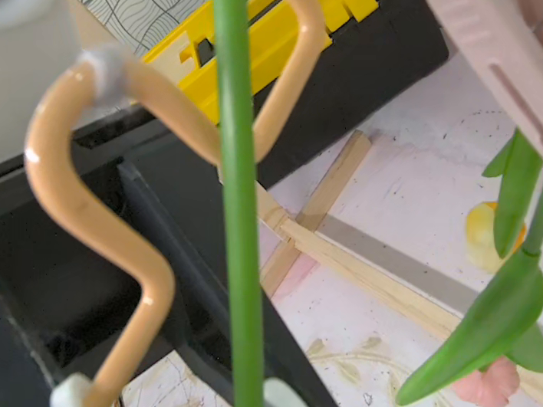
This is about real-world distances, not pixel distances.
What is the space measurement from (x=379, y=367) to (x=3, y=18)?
1.354ft

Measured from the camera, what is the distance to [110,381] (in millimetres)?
97

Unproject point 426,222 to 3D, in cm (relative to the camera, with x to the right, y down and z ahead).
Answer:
(14.6, 1.6, 50.0)

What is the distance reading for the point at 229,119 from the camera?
0.236 feet

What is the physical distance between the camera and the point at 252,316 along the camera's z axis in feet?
0.261

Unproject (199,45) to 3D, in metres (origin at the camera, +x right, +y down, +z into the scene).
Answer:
(-0.082, -0.168, 0.572)

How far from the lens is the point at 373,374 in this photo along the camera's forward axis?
0.450 metres

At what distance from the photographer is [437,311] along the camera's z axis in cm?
39.7

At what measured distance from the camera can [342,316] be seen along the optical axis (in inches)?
19.57

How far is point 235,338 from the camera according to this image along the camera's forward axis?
81mm

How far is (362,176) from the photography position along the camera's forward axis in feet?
1.889

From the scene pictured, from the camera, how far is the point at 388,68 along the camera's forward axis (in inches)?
22.57

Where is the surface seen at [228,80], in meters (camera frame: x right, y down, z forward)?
(-0.006, -0.016, 0.071)
